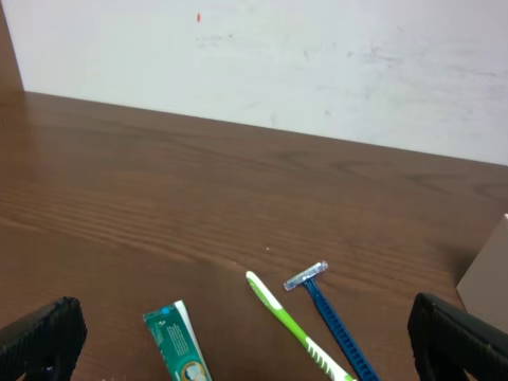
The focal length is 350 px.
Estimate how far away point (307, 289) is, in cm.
31.3
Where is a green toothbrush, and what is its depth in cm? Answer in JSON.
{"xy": [326, 363], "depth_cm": 24.6}
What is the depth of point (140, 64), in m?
0.596
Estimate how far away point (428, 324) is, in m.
0.081
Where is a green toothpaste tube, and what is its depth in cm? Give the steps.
Location: (168, 323)
Edge pixels: (162, 353), (196, 339)
Size in the image = sqrt((196 - 162)^2 + (353 - 339)^2) = 37 px
Real size ≈ 2.6 cm
Depth = focal length * real size / size in the image = 350 * 2.6 / 37 = 24.6 cm
